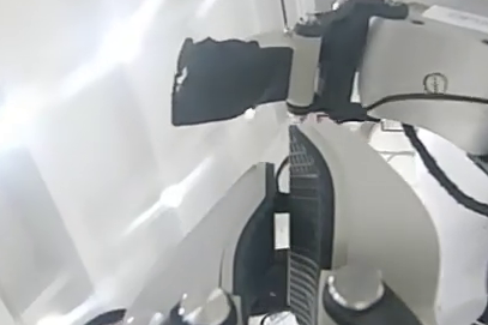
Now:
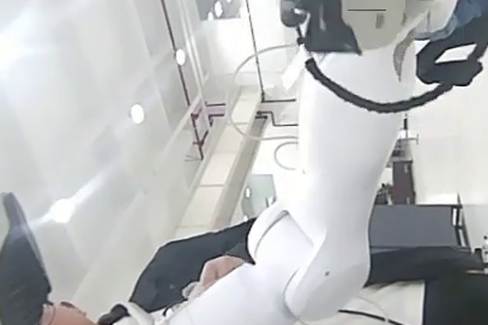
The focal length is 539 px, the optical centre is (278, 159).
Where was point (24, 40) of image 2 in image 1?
[153, 33]
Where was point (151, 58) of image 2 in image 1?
hidden
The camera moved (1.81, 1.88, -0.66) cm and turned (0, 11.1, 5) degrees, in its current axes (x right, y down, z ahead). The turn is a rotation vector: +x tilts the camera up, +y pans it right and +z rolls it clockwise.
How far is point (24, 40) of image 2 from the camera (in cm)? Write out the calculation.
In image 1: (153, 33)
Lens distortion: small
With the camera's turn undone = (153, 33) rotated by (0, -11.1, -5) degrees = (25, 41)
Parallax in x = 25 - 24 = 1 px, too small to triangulate
Estimated depth ≈ 509.2 cm
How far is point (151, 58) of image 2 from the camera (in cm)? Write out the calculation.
In image 1: hidden, so can't triangulate
Estimated depth ≈ 654.2 cm
